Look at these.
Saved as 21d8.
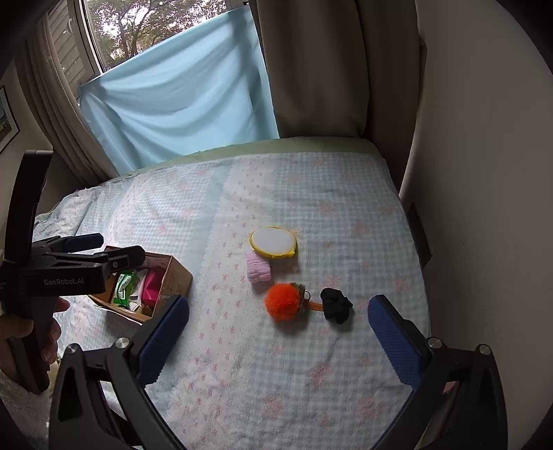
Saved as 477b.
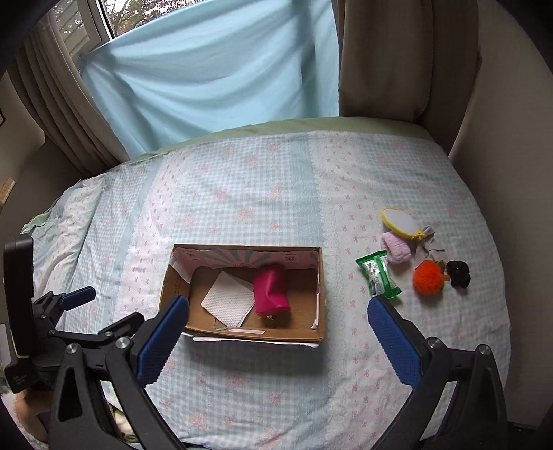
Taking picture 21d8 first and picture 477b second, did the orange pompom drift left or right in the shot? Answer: right
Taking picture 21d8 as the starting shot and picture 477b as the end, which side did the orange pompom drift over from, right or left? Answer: left
